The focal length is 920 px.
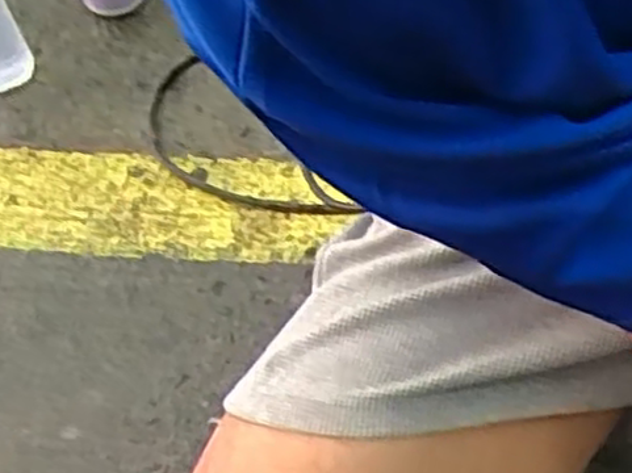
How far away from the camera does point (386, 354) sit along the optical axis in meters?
0.43

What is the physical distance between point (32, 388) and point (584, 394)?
0.44 m

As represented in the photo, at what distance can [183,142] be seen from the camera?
83.0 centimetres

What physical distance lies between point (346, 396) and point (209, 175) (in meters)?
0.41

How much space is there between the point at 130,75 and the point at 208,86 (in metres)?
0.07

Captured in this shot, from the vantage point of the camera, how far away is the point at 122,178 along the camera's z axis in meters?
0.81

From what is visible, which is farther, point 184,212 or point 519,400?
point 184,212

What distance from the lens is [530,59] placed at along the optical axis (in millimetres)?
225

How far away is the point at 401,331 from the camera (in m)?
0.43

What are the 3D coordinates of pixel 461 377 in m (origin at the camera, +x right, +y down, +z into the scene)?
(0.068, 0.066, 0.419)

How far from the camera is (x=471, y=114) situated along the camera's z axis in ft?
0.78

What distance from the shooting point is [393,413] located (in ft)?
1.38

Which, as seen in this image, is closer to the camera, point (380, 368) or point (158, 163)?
point (380, 368)

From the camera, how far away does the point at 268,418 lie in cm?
44.8

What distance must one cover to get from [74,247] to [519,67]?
60.5 centimetres

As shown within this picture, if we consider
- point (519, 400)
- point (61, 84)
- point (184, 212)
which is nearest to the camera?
point (519, 400)

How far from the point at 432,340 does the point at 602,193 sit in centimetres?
18.0

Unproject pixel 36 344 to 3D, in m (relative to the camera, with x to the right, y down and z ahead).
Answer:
(-0.209, 0.084, 0.729)

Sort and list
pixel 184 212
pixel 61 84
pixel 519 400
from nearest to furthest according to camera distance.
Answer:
pixel 519 400 → pixel 184 212 → pixel 61 84

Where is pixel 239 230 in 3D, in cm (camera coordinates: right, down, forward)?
(-6.0, -0.4, 77.3)

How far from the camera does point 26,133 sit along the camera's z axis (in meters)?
0.85

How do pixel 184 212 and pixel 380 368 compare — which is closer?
pixel 380 368

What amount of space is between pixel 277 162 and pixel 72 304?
0.667 ft
